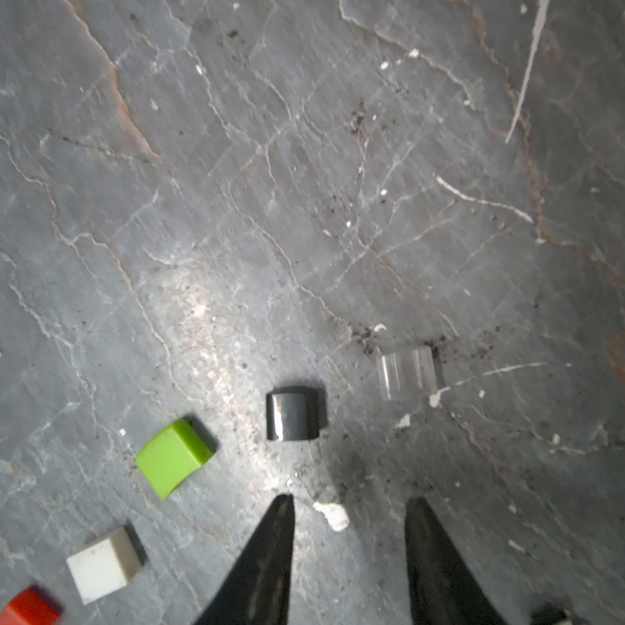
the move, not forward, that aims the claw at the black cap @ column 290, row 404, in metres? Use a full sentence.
For a straight-on approach to the black cap @ column 290, row 404, shift the end effector 0.021 meters to the left and 0.014 meters up.
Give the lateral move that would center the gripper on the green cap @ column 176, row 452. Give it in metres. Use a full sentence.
Relative to the jaws, the side-to-side position of the green cap @ column 176, row 452 is 0.059 meters to the left.
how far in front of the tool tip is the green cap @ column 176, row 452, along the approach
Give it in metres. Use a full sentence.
The along-axis distance from the fingertips to the green cap @ column 176, row 452 works out to 0.021 meters.
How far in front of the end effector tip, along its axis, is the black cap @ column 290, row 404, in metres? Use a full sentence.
Along the tool axis, the black cap @ column 290, row 404 sits beyond the tool tip by 0.025 meters.
